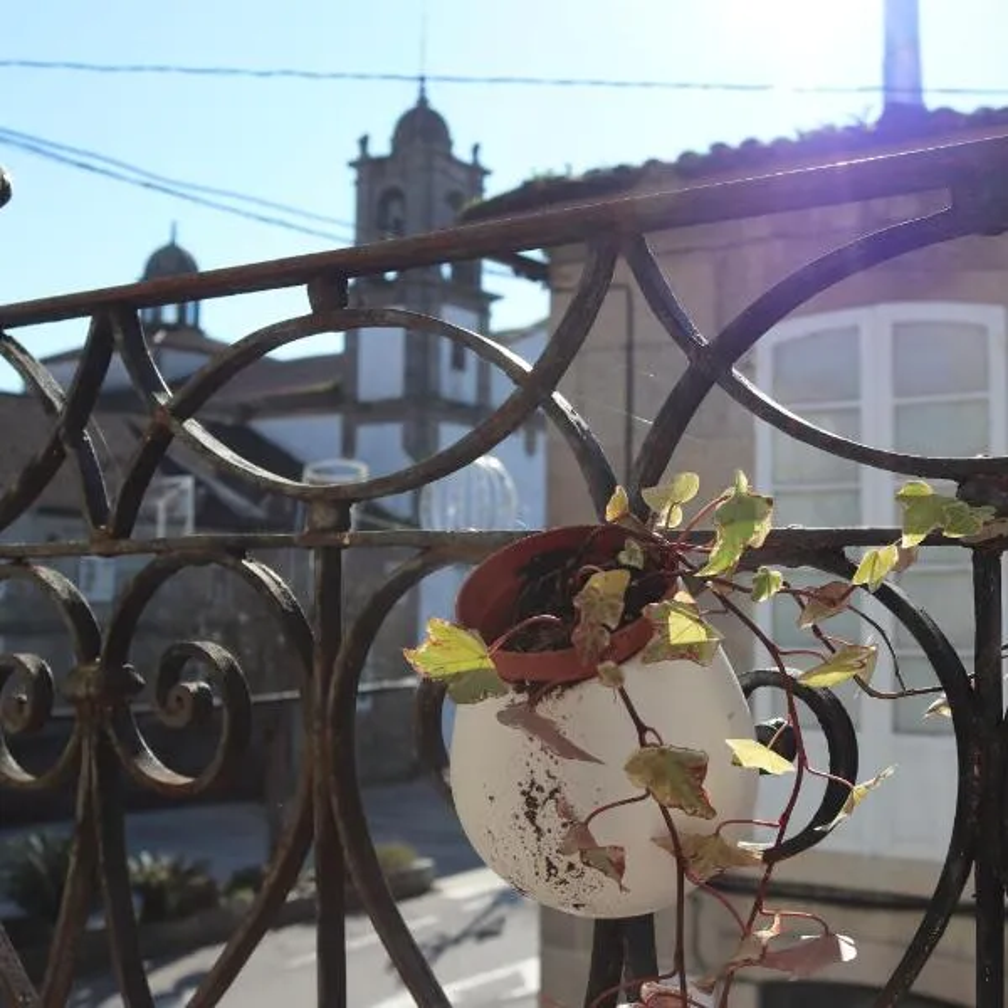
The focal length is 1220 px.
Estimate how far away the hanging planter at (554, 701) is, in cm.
75.6
